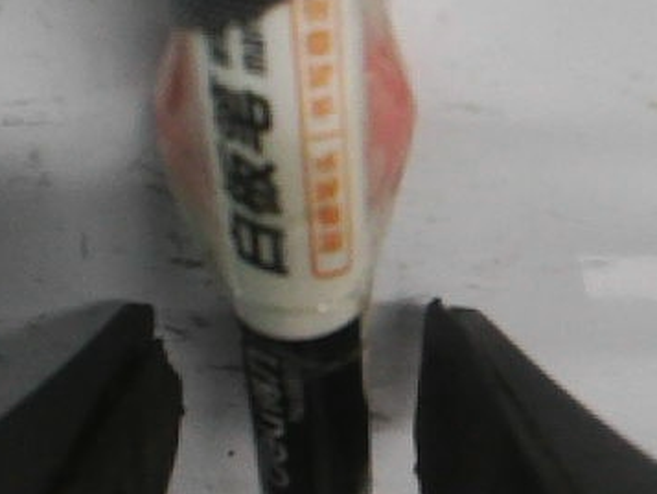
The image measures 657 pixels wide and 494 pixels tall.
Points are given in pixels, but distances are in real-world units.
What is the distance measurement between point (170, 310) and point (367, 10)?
6.1cm

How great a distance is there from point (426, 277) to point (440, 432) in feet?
0.073

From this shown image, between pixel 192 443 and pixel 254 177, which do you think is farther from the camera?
pixel 192 443

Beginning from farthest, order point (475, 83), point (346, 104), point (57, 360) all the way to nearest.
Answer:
point (57, 360), point (475, 83), point (346, 104)

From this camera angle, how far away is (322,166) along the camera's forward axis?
0.090 m

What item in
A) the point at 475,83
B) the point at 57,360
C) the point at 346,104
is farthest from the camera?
the point at 57,360

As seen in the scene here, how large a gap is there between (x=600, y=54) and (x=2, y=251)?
83 millimetres

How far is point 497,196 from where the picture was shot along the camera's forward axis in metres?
0.119

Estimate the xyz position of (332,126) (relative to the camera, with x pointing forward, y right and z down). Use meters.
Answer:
(0.088, 0.000, -0.012)

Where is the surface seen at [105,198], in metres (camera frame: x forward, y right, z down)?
(0.119, -0.030, -0.006)

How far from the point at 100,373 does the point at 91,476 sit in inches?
0.65

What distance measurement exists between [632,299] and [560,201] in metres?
0.021

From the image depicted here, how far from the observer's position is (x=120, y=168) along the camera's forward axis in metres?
0.116

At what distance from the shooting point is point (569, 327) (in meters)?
0.133

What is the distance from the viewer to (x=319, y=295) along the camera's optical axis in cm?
9.8

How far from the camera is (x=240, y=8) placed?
0.263 feet

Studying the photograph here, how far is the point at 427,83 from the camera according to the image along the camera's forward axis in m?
0.109

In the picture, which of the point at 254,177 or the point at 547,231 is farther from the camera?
the point at 547,231

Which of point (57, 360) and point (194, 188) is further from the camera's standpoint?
point (57, 360)

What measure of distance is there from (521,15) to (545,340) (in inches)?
2.03

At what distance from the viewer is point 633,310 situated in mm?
132

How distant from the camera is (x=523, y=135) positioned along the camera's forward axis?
0.373ft

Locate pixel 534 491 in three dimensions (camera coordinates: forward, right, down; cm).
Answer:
(8.6, 1.9, 2.2)
